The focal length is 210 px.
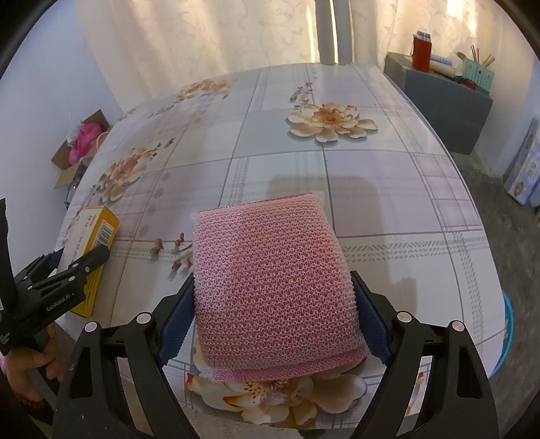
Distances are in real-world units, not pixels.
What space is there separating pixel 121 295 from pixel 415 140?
0.36 m

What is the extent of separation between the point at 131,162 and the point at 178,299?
0.964 ft

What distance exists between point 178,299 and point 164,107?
1.504 ft

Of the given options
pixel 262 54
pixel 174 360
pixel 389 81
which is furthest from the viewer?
pixel 262 54

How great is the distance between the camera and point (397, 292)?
0.386ft

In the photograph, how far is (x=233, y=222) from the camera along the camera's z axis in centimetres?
11.6

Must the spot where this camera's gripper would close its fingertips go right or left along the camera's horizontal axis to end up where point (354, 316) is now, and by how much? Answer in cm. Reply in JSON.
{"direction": "right", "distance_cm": 3.6}

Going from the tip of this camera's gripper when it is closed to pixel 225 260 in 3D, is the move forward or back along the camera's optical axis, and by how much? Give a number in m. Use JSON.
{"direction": "back", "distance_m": 0.027}

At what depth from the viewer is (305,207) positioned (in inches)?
4.70

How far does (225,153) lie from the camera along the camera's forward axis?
0.733 feet

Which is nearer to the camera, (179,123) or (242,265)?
(242,265)

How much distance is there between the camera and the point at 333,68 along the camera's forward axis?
32.2 cm

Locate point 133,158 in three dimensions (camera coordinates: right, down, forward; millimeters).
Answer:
(-232, -104, 270)

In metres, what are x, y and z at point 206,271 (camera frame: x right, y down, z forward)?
(-0.035, 0.024, 0.100)

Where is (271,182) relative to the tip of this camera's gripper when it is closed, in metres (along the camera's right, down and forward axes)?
(-0.006, -0.073, 0.059)

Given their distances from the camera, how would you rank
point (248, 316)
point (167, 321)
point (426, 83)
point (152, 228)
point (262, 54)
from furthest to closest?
point (262, 54) → point (426, 83) → point (152, 228) → point (248, 316) → point (167, 321)

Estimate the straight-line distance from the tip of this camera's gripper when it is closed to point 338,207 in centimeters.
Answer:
7.6

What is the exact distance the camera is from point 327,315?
0.09m

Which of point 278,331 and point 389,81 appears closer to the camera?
point 278,331

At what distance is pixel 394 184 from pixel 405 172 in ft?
0.08

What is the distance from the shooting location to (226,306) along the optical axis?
9.1cm

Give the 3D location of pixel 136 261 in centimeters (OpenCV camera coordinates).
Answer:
(-13.5, 3.7, 16.7)

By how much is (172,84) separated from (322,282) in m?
1.26

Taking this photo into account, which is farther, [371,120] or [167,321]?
[371,120]

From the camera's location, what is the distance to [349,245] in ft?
0.47

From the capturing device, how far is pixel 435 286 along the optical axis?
0.11m

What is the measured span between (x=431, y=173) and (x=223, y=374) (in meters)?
0.24
